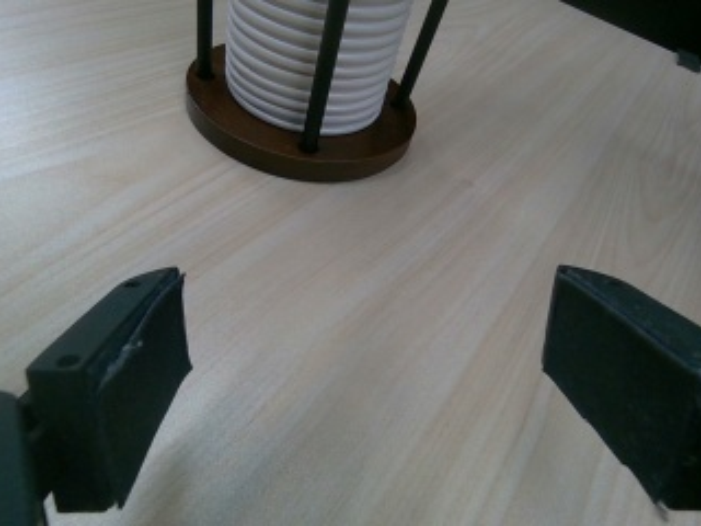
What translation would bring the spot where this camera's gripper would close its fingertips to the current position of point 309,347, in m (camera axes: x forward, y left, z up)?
(0.029, 0.015, -0.018)

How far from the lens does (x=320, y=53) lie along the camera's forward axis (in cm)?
16.1

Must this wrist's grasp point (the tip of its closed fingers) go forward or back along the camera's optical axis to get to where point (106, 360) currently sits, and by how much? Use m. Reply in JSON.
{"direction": "back", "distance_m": 0.050}

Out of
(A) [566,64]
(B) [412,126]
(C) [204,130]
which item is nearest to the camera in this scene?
(C) [204,130]

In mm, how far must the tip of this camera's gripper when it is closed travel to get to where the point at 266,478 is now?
51

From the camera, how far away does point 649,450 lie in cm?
7.2

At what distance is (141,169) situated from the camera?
0.571 ft

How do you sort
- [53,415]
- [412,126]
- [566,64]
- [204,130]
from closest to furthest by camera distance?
[53,415]
[204,130]
[412,126]
[566,64]

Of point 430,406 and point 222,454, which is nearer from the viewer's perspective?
point 222,454

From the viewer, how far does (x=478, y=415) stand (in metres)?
0.144

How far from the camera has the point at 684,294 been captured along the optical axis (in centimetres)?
21.3

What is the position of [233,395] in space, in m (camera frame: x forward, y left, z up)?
(0.127, 0.032, -0.036)

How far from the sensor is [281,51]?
0.568 feet

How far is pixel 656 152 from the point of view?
30.9cm

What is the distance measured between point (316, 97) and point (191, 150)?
0.185 feet

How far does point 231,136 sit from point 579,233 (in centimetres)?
16.1

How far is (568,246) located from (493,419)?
0.103 metres

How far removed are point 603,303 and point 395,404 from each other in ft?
0.236

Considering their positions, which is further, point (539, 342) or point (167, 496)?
point (539, 342)

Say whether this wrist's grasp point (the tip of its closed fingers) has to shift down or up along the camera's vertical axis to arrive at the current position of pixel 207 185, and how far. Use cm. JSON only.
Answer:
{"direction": "up", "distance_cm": 3.7}

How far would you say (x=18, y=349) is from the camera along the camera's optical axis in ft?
0.386

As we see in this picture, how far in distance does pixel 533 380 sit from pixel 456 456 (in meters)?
0.042

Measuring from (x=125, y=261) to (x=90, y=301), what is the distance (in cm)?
1.7

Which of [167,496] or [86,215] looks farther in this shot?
[86,215]

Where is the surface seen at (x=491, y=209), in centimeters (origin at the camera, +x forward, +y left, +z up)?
(21.8, -6.3, 2.4)

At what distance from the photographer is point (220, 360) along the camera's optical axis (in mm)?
132

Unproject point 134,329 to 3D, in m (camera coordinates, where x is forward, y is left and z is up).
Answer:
(0.072, 0.034, -0.010)
